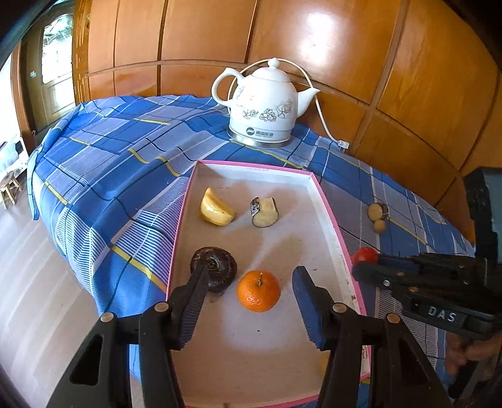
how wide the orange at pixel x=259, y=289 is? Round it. I'd estimate 4 cm.
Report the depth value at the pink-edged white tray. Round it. Around 14 cm.
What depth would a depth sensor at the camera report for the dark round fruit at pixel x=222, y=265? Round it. The camera is 17 cm from the dark round fruit at pixel x=222, y=265.
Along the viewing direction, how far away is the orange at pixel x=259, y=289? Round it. Its depth is about 15 cm.
